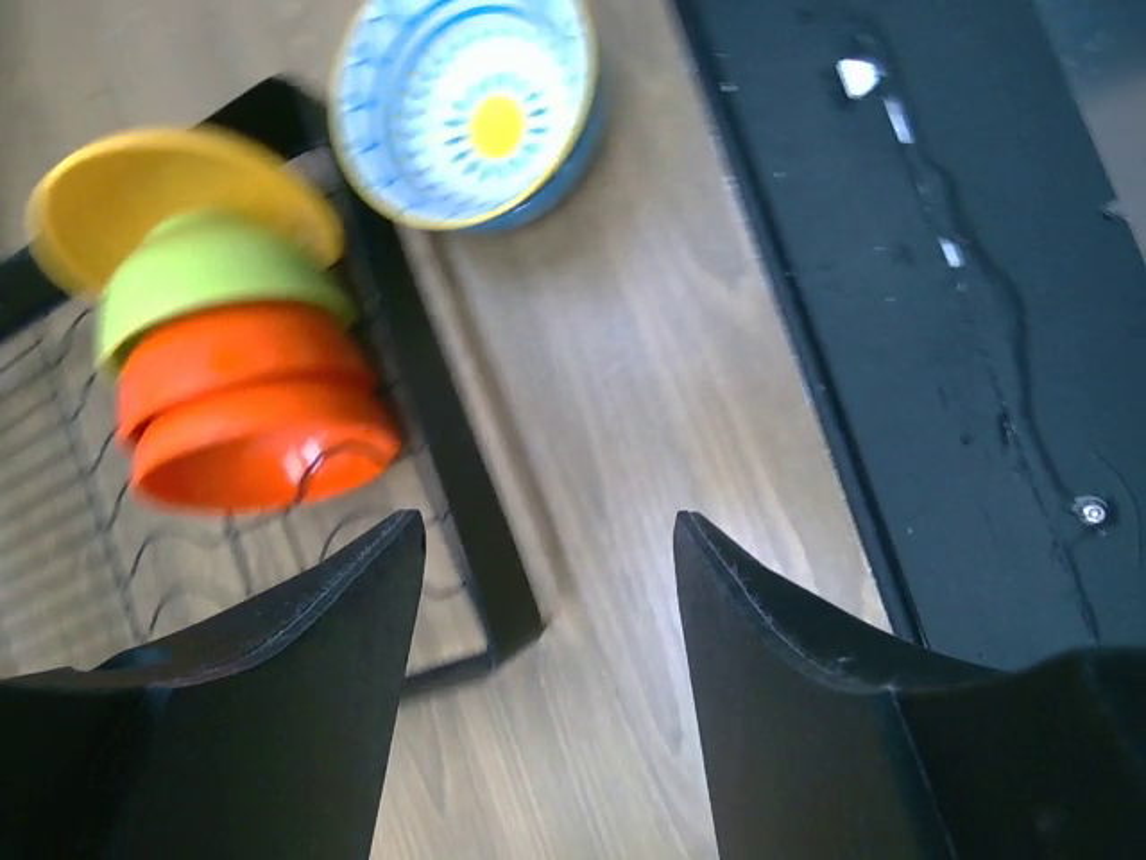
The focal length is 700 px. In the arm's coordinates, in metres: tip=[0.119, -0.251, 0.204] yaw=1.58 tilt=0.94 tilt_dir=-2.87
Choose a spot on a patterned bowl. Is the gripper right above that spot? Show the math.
Patterned bowl: at (462, 103)
Going straight down, the gripper lands at: (703, 487)
Offset right in the image ~ -0.109 m
Offset up in the image ~ 0.187 m
Image right, in the arm's axes = (cos(yaw), sin(yaw)) = (cos(1.58), sin(1.58)) = (-0.009, 1.000)
Image up, in the arm's axes = (-sin(yaw), cos(yaw)) = (-1.000, -0.009)
Move = offset right * image right + offset up * image up = -0.109 * (-0.009, 1.000) + 0.187 * (-1.000, -0.009) = (-0.186, -0.111) m
New position = tip + move = (0.119, -0.251) + (-0.186, -0.111) = (-0.067, -0.362) m
Distance to move = sqrt((-0.186)**2 + (-0.111)**2) = 0.217 m
Lined up (within 0.02 m)? 0.217 >= 0.02, so no
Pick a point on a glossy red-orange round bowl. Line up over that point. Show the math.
Glossy red-orange round bowl: at (273, 447)
Going straight down, the gripper lands at: (703, 487)
Offset right in the image ~ -0.203 m
Offset up in the image ~ 0.020 m
Image right, in the arm's axes = (cos(yaw), sin(yaw)) = (cos(1.58), sin(1.58)) = (-0.009, 1.000)
Image up, in the arm's axes = (-sin(yaw), cos(yaw)) = (-1.000, -0.009)
Move = offset right * image right + offset up * image up = -0.203 * (-0.009, 1.000) + 0.020 * (-1.000, -0.009) = (-0.018, -0.203) m
New position = tip + move = (0.119, -0.251) + (-0.018, -0.203) = (0.101, -0.454) m
Distance to move = sqrt((-0.018)**2 + (-0.203)**2) = 0.204 m
Lined up already (within 0.02 m)? 0.204 >= 0.02, so no
